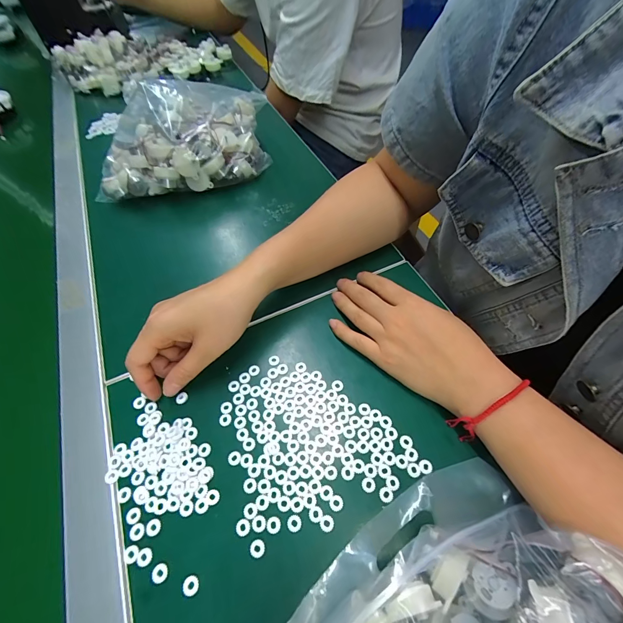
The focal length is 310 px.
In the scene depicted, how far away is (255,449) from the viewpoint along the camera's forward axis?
0.265m

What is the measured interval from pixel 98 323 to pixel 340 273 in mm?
271

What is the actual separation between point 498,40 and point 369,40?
1.850 ft

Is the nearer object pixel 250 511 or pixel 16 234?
pixel 250 511

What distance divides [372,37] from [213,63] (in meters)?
0.339

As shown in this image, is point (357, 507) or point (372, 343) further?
point (372, 343)

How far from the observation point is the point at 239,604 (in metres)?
0.212

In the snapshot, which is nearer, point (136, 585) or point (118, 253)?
point (136, 585)

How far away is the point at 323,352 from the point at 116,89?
699mm

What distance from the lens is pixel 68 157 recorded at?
1.659 feet

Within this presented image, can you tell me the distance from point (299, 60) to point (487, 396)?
26.40 inches

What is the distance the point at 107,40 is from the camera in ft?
2.080

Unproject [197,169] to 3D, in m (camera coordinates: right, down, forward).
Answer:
(-0.155, -0.193, 0.421)

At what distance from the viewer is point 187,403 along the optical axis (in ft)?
0.946

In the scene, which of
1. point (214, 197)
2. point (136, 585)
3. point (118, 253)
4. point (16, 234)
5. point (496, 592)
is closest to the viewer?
point (496, 592)

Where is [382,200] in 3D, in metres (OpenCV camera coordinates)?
(0.077, -0.121, 0.337)

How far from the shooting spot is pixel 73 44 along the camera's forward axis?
63.9cm

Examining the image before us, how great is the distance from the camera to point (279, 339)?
0.323m

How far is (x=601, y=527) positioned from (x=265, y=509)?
217 mm

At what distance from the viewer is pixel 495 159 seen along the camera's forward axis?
22.5 cm

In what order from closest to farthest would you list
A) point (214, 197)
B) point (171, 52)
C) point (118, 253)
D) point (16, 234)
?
1. point (118, 253)
2. point (214, 197)
3. point (171, 52)
4. point (16, 234)

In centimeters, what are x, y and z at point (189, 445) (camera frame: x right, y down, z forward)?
(-10.5, 11.5, 26.7)

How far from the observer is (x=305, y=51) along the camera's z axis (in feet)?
1.903
